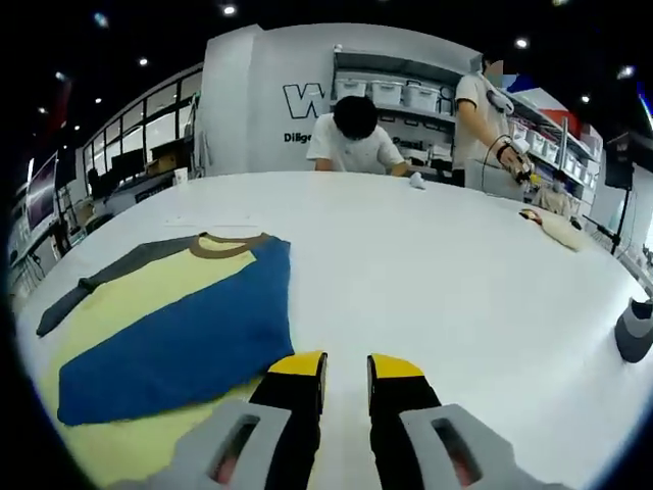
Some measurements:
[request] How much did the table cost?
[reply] The photo can't show its price.
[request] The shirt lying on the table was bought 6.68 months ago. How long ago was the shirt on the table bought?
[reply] 6.68 months ago
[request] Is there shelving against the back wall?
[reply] Yes, there is.
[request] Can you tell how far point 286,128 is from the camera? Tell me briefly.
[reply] Close to 217.9 cm.
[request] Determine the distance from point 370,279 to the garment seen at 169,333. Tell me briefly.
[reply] My estimate is 23.1 cm.
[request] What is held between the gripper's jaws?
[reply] Nothing, the jaws are open and empty.
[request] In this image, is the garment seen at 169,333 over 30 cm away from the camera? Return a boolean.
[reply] False
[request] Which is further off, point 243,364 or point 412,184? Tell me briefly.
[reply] Point 412,184, it's more distant.
